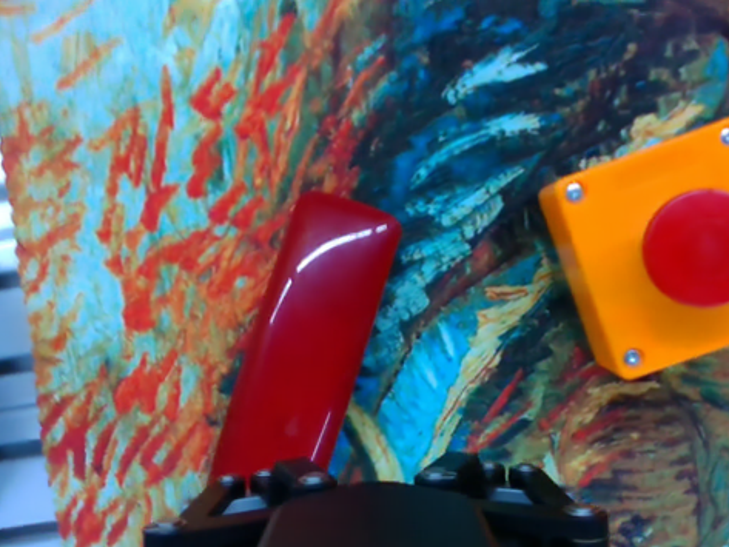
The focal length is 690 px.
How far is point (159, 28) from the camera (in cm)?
32.2
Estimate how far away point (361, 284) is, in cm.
29.3
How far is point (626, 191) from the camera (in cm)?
25.5
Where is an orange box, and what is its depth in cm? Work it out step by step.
Position in the image: (663, 207)
Edge pixels: (638, 151), (709, 352)
Span in pixels = sqrt((709 - 638)^2 + (352 - 151)^2) = 213 px
Physical span: about 7.8 cm
Distance = focal length * physical span / span in pixels = 690 * 7.8 / 213 = 25.3 cm
